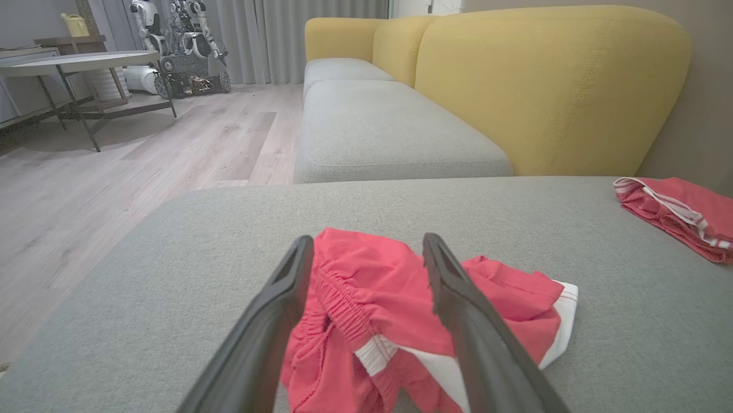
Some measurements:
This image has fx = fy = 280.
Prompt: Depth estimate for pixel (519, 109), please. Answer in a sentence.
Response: It's roughly 757 mm from the lens.

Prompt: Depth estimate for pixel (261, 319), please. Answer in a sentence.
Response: It's roughly 70 mm from the lens.

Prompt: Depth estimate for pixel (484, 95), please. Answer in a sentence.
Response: It's roughly 913 mm from the lens.

